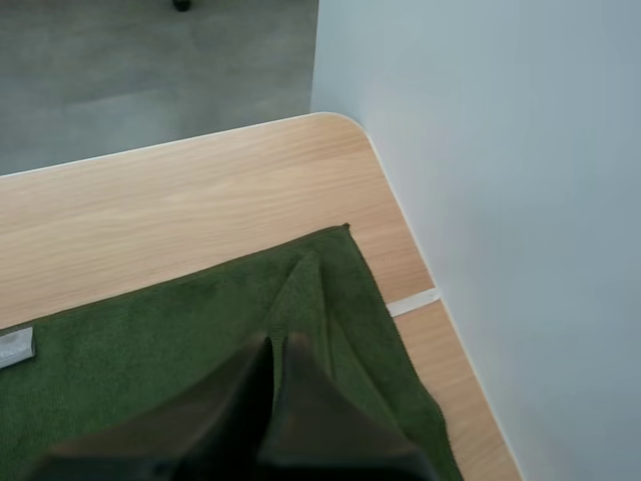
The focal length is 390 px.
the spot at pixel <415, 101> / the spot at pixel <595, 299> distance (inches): 7.3
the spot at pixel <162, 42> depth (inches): 53.1
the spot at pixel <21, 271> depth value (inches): 12.5
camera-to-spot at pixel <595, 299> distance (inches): 7.4
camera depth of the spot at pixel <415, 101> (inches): 11.7
